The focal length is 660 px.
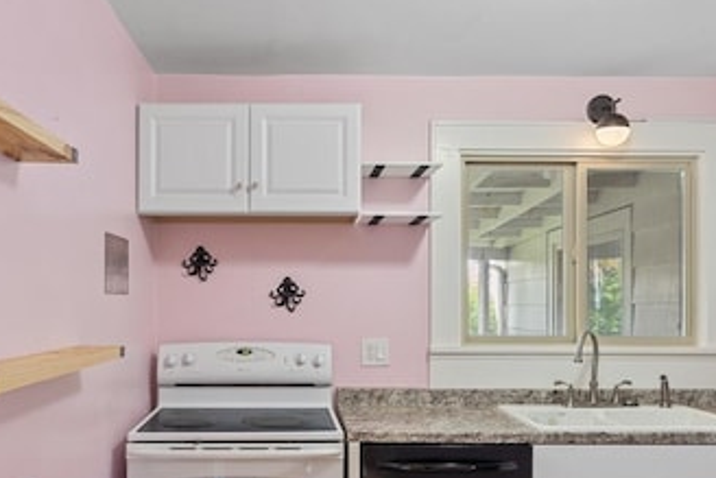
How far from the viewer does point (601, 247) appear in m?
3.17

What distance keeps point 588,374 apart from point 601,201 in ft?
2.61

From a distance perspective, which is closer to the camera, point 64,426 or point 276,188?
point 64,426

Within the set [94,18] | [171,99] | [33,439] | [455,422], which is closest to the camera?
[33,439]

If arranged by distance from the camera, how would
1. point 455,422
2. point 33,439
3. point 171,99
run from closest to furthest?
1. point 33,439
2. point 455,422
3. point 171,99

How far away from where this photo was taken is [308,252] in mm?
2968

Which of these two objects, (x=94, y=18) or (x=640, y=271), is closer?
(x=94, y=18)

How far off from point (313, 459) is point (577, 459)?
931mm

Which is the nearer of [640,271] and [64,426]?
[64,426]

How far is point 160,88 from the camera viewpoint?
9.74 ft

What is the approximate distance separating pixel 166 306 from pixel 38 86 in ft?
4.62

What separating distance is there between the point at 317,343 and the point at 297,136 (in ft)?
2.93

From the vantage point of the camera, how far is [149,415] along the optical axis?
8.47 ft

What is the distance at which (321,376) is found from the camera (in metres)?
2.80

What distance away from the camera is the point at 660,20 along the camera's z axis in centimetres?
255

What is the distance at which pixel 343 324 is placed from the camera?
2.95m

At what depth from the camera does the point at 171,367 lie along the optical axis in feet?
8.92

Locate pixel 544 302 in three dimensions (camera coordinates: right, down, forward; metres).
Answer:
(0.85, 0.30, 3.12)

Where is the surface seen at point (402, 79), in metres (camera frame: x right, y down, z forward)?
(0.19, -0.69, 3.06)

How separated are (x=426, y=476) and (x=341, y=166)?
123cm

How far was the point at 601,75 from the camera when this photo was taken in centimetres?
310

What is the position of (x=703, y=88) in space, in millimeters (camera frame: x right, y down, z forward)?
(1510, -643, 3160)

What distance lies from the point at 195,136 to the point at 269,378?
41.3 inches
